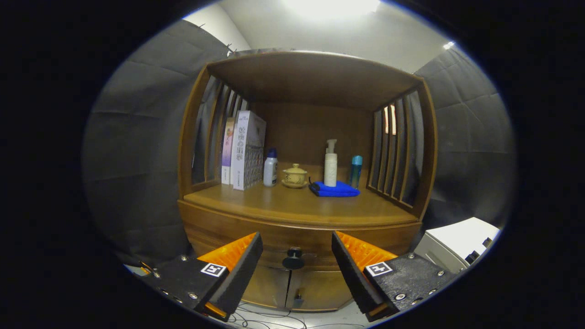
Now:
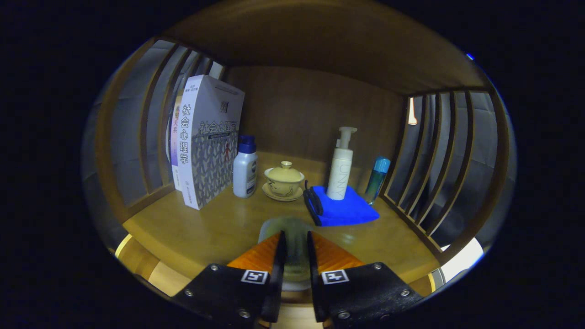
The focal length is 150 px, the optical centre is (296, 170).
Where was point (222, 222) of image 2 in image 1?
[259, 194]
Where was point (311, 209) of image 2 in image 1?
[313, 190]
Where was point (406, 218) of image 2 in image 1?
[383, 195]
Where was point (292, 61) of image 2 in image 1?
[293, 100]
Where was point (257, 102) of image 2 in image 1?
[274, 128]
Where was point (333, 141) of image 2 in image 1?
[324, 150]
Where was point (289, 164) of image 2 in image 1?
[298, 165]
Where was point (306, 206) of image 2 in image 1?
[310, 190]
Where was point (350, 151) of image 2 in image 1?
[335, 154]
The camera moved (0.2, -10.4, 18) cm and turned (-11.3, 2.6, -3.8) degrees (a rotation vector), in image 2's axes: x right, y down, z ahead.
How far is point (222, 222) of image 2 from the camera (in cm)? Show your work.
In image 1: (259, 194)
Lens distortion: too large to triangulate
Depth by eye ≈ 20.4 cm
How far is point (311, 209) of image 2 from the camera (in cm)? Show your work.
In image 1: (313, 190)
Lens distortion: too large to triangulate
Depth by eye ≈ 27.6 cm
